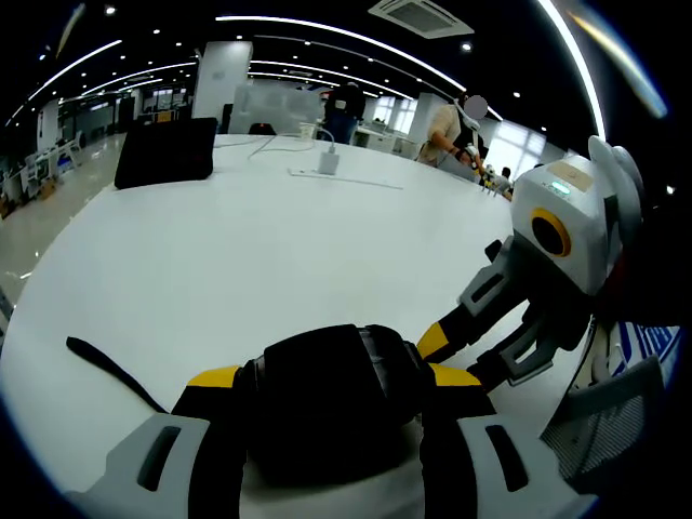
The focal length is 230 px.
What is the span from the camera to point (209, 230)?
254 mm

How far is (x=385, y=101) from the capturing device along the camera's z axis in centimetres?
521.9

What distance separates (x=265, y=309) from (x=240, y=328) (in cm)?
2.9

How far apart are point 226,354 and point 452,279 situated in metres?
0.29

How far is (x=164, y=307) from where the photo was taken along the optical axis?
15.4cm

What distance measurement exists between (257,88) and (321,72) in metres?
5.83

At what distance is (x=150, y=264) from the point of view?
18.3cm

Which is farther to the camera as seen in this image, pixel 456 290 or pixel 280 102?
pixel 280 102

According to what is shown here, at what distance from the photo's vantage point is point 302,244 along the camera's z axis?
0.28 metres

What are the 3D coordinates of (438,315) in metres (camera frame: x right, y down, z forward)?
(0.106, 0.057, 0.232)

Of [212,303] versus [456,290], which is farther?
[456,290]

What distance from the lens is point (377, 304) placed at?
0.740 feet

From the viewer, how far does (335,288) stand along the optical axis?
230mm

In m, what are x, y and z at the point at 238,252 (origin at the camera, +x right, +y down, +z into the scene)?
(-0.114, -0.012, 0.235)

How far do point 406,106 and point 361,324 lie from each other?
696.6 cm

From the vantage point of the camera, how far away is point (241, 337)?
15.9cm

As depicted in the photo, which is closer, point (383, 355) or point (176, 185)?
point (383, 355)
